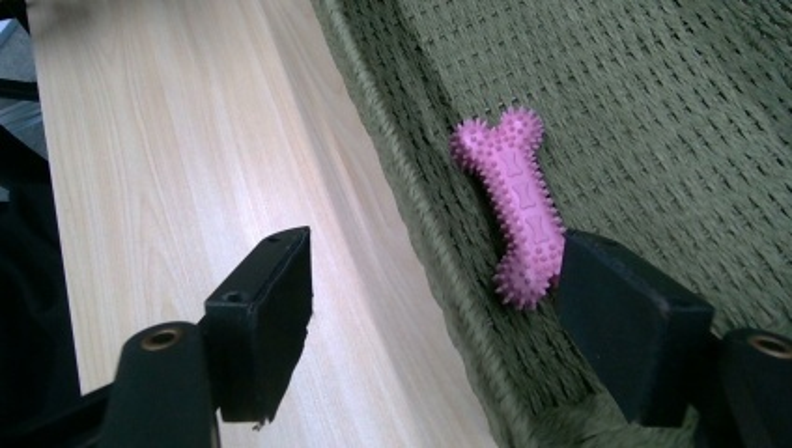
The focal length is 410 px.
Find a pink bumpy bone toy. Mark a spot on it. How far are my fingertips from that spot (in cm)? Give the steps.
Where the fingertips would meet: pixel (427, 247), depth ≈ 11.2 cm
Pink bumpy bone toy: pixel (494, 154), depth ≈ 23.7 cm
Ahead = object depth − fingertip depth = 23.7 − 11.2 = 12.5 cm
Right of the fingertips ≈ 4.9 cm
Down from the fingertips ≈ -4.7 cm
Total distance = √(ahead² + right² + down²) = √(12.5² + 4.9² + (-4.7)²) = 14.2 cm
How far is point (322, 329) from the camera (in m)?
0.255
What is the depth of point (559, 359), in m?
0.228
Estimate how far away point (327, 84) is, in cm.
30.7
